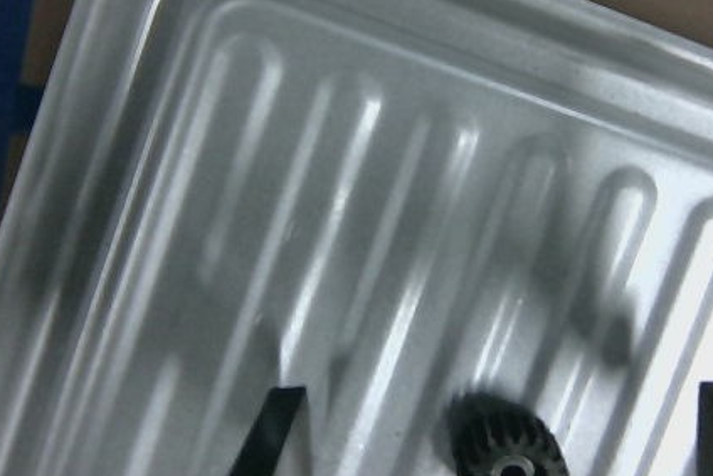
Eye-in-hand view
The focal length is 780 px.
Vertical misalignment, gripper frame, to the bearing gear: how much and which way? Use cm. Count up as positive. -0.6
